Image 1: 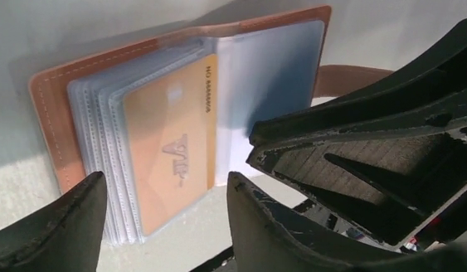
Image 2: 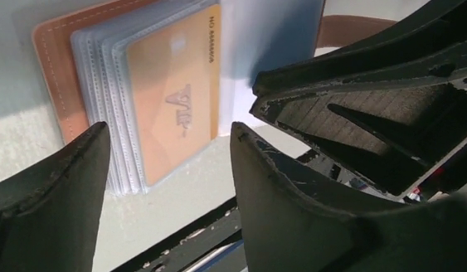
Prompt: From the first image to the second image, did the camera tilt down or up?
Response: down

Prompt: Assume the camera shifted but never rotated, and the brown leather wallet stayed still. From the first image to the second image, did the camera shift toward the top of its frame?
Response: no

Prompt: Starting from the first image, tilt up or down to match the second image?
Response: down

